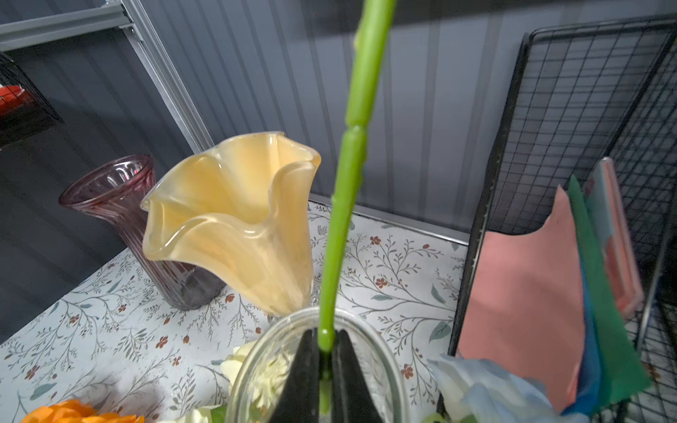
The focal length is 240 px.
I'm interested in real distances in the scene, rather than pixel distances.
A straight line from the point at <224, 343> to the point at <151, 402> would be 9.7 cm long.
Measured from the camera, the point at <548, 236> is 28.6 cm away.
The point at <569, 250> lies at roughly 23.3 cm from the camera.
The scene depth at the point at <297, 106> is 42.3 cm.
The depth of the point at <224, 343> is 32.8 cm.
